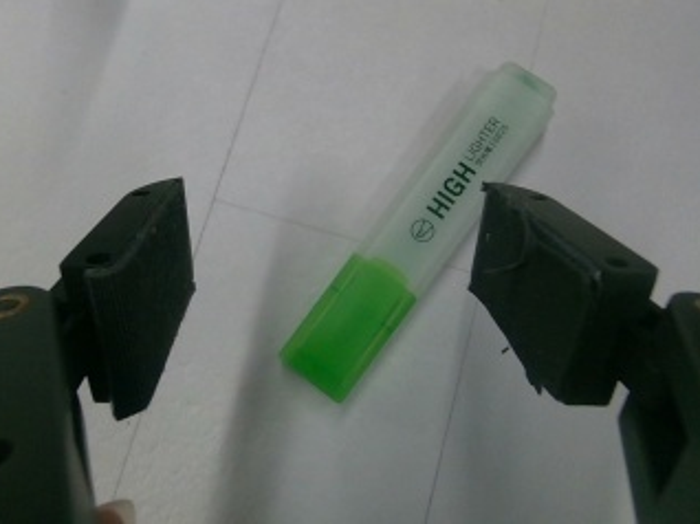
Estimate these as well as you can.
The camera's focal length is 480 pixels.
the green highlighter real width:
22mm
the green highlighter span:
116mm
